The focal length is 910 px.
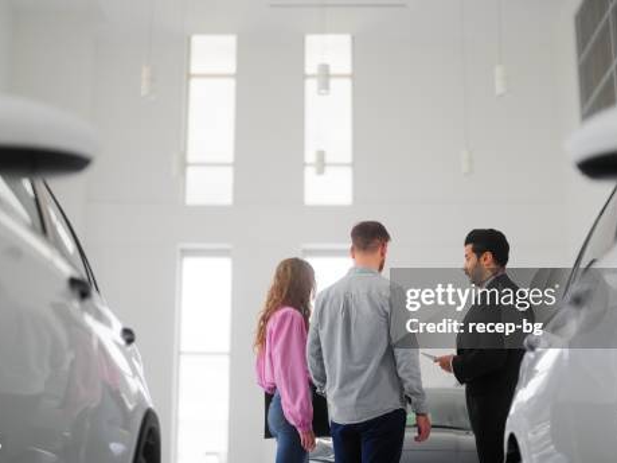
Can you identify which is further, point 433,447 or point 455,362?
point 433,447

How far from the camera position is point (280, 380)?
3872 millimetres

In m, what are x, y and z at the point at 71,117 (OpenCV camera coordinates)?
(-0.36, -0.17, 1.40)

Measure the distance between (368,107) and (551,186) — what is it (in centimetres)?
264

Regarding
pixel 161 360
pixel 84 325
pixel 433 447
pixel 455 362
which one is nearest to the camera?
pixel 84 325

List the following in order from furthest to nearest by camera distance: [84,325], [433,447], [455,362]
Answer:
1. [433,447]
2. [455,362]
3. [84,325]

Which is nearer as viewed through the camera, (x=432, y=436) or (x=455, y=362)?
(x=455, y=362)

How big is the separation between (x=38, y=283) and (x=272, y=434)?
9.02 ft

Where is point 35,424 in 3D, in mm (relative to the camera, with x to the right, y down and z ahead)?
(-429, 303, 1436)

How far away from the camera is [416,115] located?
12.2 m

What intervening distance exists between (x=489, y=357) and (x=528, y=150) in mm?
9350

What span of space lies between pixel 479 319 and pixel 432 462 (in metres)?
1.24

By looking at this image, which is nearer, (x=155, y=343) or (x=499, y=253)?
(x=499, y=253)

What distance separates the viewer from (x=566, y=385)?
171 centimetres

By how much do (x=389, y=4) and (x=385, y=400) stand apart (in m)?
9.10

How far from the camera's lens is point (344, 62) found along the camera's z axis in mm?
12598

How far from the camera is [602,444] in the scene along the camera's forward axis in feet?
4.89

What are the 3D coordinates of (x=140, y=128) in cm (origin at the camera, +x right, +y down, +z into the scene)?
(-224, -137, 1215)

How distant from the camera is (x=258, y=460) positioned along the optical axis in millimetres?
11146

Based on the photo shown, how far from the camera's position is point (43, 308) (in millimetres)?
1495

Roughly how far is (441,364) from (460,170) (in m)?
8.76

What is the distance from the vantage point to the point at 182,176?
11983mm

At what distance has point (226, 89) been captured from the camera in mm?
12463
